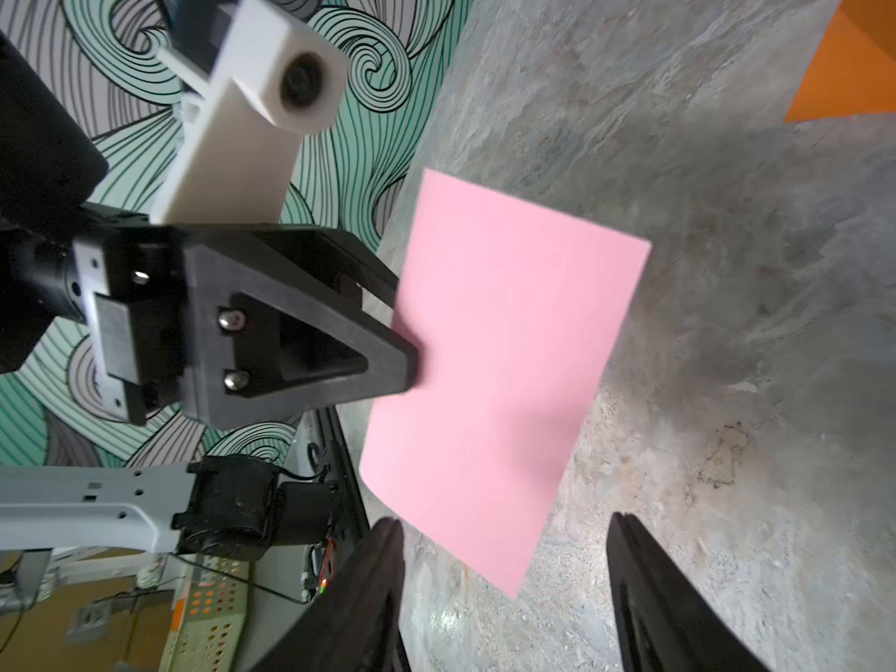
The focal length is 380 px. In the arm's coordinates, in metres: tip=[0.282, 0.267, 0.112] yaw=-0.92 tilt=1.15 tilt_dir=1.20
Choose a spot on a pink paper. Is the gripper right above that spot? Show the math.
Pink paper: at (517, 283)
Going straight down, the gripper lands at: (701, 536)
Gap right in the image ≈ 0.006 m (as if seen from straight overhead; perspective puts the point's pixel left of the landing spot)
Gap up in the image ≈ 0.069 m
Image right, in the arm's axes = (cos(yaw), sin(yaw)) = (cos(-0.92), sin(-0.92)) = (0.606, -0.796)
Image up, in the arm's axes = (-sin(yaw), cos(yaw)) = (0.796, 0.606)
Move = gap right × image right + gap up × image up = 0.006 × (0.606, -0.796) + 0.069 × (0.796, 0.606) = (0.059, 0.037) m
Target = tip + move = (0.282, 0.267) + (0.059, 0.037) = (0.341, 0.304) m
Length of the move = √(0.059² + 0.037²) = 0.070 m
Lined up (within 0.02 m)? 0.070 ≥ 0.02, so no
